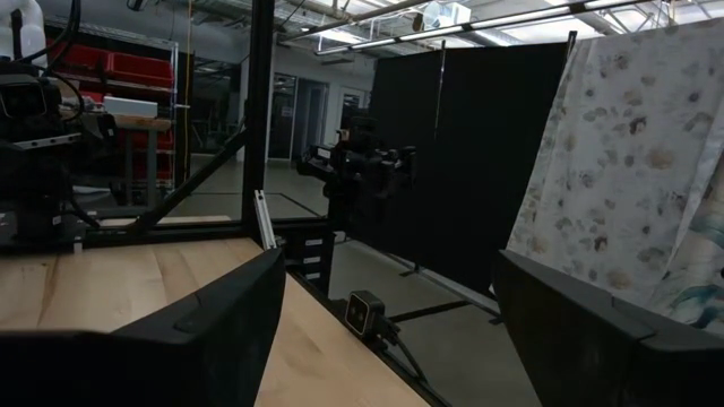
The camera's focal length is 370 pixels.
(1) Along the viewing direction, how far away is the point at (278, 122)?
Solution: 17.3 ft
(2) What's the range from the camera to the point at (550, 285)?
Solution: 0.3 ft
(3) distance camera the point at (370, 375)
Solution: 1.3 ft
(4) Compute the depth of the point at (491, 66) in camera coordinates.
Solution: 7.6 ft
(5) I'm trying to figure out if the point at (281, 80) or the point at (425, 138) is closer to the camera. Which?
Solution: The point at (425, 138)
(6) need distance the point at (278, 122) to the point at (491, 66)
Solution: 11.8 ft
